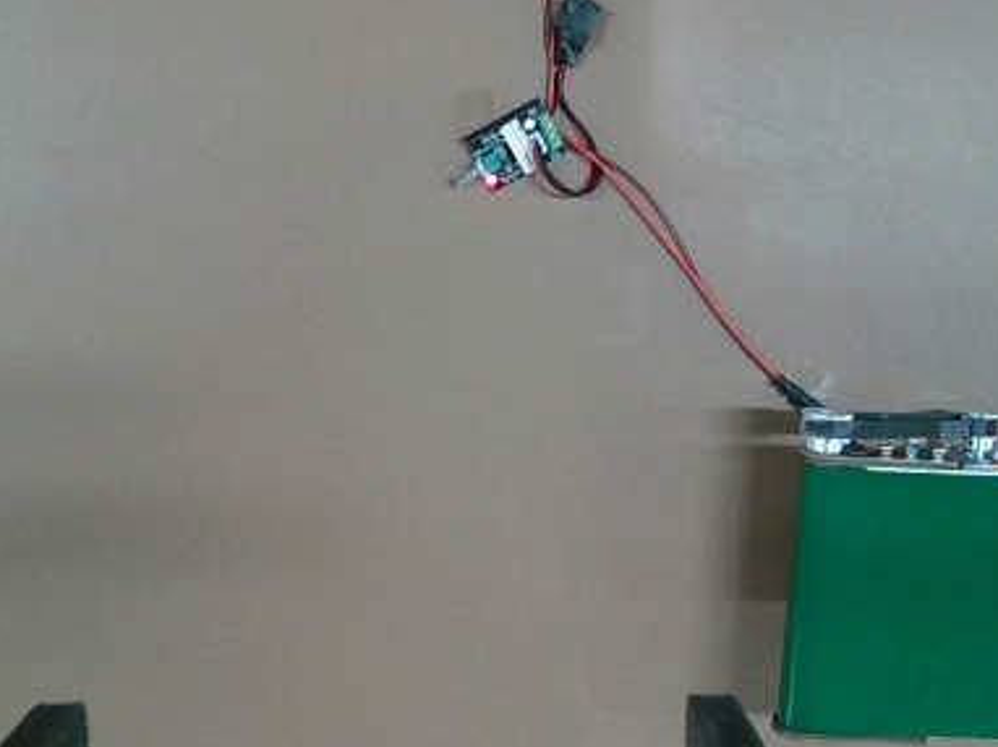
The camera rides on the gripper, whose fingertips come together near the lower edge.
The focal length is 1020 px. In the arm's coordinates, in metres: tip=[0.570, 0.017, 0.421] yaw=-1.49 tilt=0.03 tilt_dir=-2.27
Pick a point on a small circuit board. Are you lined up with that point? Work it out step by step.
Small circuit board: at (521, 139)
Where the gripper would land: (423, 365)
Gap right in the picture ≈ 0.058 m
Gap up in the picture ≈ 0.128 m
Picture right, in the arm's axes = (cos(yaw), sin(yaw)) = (cos(-1.49), sin(-1.49)) = (0.081, -0.997)
Picture up, in the arm's axes = (-sin(yaw), cos(yaw)) = (0.997, 0.081)
Move = gap right × picture right + gap up × picture up = 0.058 × (0.081, -0.997) + 0.128 × (0.997, 0.081) = (0.132, -0.047) m
Target = tip + move = (0.570, 0.017) + (0.132, -0.047) = (0.702, -0.030) m
Length of the move = √(0.132² + (-0.047)²) = 0.140 m
Lined up (within 0.02 m)? 0.140 ≥ 0.02, so no
